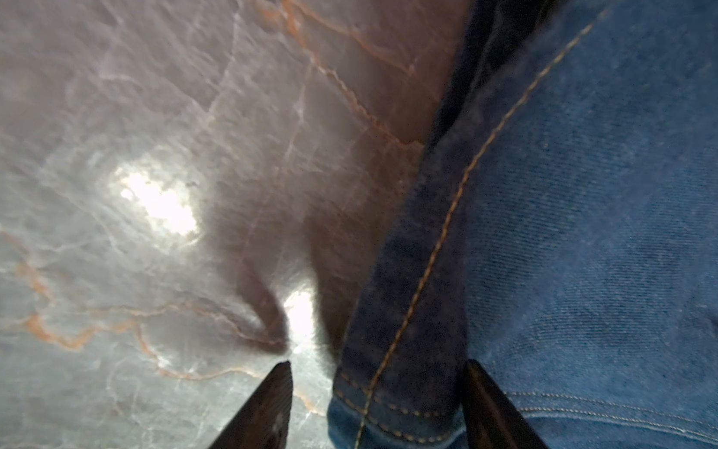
Question: Depth reading at the spot at (287, 348)? Roughly is fine.
Answer: 11 centimetres.

Question: Give the depth of the spot at (655, 4) relative to the camera. Roughly is fine.
Answer: 7 centimetres.

Question: How far off is the spot at (213, 221) from the spot at (140, 194)? Roughly is fine.
Answer: 2 centimetres.

Question: Estimate the true distance between the spot at (287, 348) and the spot at (655, 4). Roughly is fine.
Answer: 14 centimetres.

Question: Does the spot at (183, 408) lie farther from the camera than the spot at (636, 85)? Write 1 for yes and 0 for no.
Answer: 1

